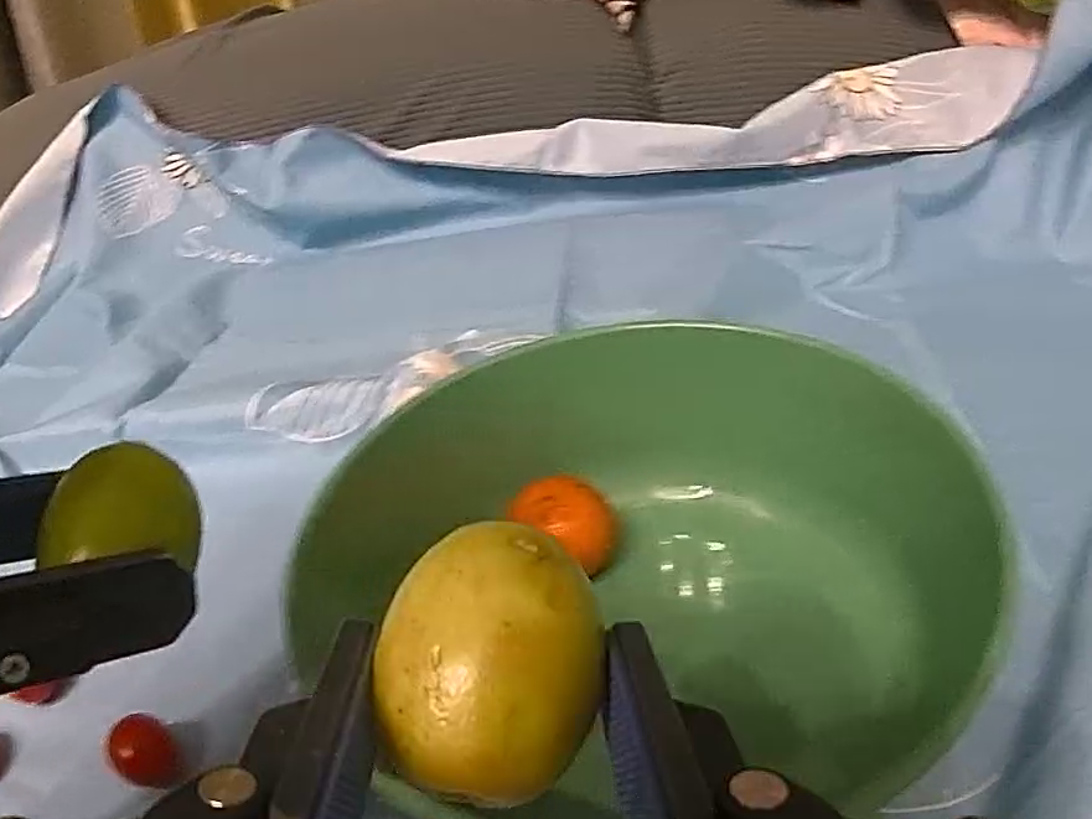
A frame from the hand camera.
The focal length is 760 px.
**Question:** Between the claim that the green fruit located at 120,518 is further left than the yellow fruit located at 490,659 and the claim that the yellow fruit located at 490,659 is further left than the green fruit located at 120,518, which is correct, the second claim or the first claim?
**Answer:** the first claim

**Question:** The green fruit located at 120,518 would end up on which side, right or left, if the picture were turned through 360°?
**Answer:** left

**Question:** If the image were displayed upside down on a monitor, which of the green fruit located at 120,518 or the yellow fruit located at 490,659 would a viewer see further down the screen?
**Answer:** the green fruit

